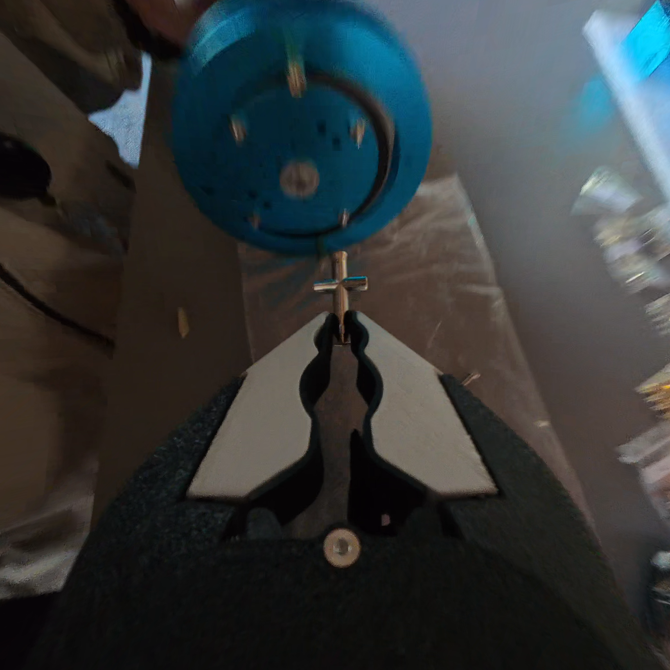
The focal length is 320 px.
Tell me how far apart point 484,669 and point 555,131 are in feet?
1.263

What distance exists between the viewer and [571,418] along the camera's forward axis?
0.199 meters

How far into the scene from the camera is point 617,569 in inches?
6.74

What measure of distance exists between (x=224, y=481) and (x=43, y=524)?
186mm

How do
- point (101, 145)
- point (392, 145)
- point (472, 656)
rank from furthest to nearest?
1. point (101, 145)
2. point (392, 145)
3. point (472, 656)

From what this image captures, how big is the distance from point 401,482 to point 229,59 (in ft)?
0.463

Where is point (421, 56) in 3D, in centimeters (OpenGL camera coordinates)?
(8.1, 25.6, -29.9)

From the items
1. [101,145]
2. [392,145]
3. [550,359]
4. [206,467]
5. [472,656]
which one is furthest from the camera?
[101,145]

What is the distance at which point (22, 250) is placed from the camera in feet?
0.637

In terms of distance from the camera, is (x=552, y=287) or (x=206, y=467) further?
(x=552, y=287)

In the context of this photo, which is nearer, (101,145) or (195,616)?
(195,616)

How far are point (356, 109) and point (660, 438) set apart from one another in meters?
0.271

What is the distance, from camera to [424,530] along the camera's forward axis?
55 millimetres

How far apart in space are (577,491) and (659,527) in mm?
56

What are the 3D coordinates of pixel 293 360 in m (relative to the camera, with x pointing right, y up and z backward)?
(-0.013, -0.009, -0.101)

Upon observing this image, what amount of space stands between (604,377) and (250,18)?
27.3 centimetres

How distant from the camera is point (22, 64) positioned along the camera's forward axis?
0.672 feet

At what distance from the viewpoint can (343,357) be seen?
196 mm

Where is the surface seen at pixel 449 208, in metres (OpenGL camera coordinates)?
(0.089, 0.097, -0.244)

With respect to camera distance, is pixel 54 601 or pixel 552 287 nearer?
pixel 54 601

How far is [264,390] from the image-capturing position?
0.089m

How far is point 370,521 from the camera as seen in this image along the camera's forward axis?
166 mm

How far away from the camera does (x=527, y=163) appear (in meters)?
0.270
